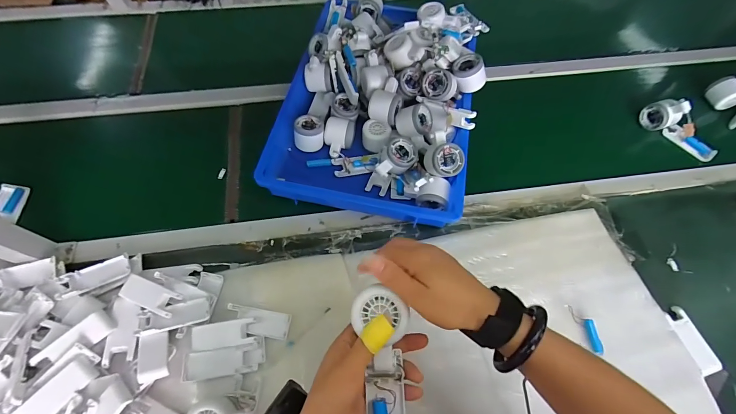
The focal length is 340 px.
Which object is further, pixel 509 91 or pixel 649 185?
pixel 509 91

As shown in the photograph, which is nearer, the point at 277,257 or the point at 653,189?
the point at 277,257

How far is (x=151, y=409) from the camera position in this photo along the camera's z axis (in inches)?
18.62

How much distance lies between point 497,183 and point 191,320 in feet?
3.286

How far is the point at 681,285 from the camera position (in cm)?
59.5

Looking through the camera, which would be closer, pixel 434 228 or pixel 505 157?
pixel 434 228

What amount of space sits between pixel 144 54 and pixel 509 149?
106.6cm

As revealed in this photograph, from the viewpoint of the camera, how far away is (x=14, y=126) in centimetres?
71.5

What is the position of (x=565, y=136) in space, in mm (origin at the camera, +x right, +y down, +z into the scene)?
(558, -198, 959)

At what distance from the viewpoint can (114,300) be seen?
527 mm

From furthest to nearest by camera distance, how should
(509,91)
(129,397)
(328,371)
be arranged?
(509,91) > (129,397) > (328,371)

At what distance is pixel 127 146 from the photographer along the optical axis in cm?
81.7

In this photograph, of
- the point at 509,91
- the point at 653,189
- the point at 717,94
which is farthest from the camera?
the point at 509,91

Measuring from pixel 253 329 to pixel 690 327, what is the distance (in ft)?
2.300

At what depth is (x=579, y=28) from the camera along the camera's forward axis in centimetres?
130.2

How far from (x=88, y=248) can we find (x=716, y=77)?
134.9 centimetres

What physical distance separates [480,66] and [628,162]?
46.5cm

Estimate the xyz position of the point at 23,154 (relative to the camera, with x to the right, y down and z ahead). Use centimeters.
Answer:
(-74.1, -11.3, 72.9)

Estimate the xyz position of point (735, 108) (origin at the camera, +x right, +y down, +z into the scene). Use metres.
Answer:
(0.848, -0.228, 0.782)

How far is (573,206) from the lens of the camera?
2.135 ft

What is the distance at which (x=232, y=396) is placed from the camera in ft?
1.581

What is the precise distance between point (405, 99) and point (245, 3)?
1.936 ft

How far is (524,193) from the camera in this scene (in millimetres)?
673
